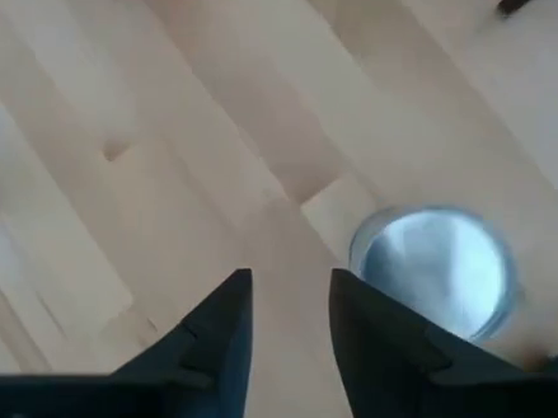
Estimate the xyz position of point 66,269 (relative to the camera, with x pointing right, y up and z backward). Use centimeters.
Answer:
(-16.9, -4.9, -31.7)

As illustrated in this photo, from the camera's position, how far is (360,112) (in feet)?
0.94

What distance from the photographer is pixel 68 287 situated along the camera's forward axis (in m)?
0.32

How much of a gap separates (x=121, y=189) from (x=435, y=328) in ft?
0.92

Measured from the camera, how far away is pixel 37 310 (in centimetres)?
32.2

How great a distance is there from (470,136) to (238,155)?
0.517ft

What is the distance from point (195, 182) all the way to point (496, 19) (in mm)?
230

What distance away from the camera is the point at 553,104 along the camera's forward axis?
0.27 meters

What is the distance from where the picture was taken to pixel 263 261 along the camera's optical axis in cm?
29.7

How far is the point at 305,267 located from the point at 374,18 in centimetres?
17.8

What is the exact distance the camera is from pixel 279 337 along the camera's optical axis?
296 millimetres

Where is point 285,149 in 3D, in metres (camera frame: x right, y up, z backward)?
(0.004, 0.042, -0.293)

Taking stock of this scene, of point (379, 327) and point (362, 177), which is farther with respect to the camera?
point (362, 177)

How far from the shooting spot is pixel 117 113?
1.012 feet

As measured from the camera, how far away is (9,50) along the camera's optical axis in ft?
1.05

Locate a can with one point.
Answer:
(436, 268)

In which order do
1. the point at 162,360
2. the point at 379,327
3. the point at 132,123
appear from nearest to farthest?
the point at 162,360 → the point at 379,327 → the point at 132,123

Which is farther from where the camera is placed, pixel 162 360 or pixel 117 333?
pixel 117 333
